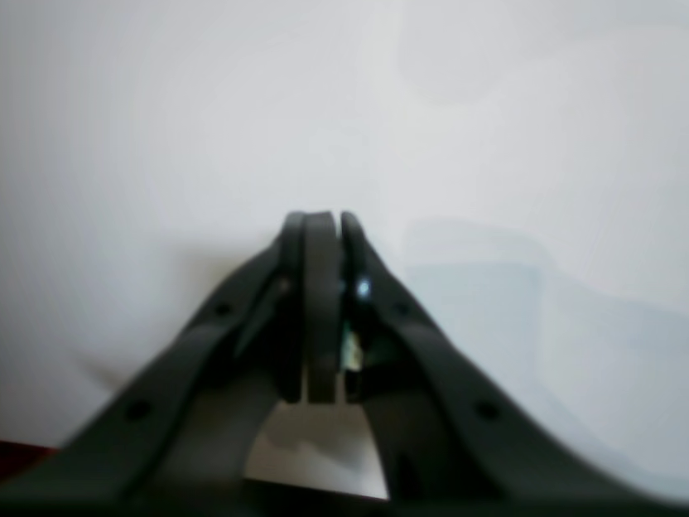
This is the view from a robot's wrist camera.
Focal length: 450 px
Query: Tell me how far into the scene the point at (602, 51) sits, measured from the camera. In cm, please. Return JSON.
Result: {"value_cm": 12.0}
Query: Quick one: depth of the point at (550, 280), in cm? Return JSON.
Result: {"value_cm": 14.3}
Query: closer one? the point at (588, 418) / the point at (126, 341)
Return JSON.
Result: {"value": "point at (588, 418)"}
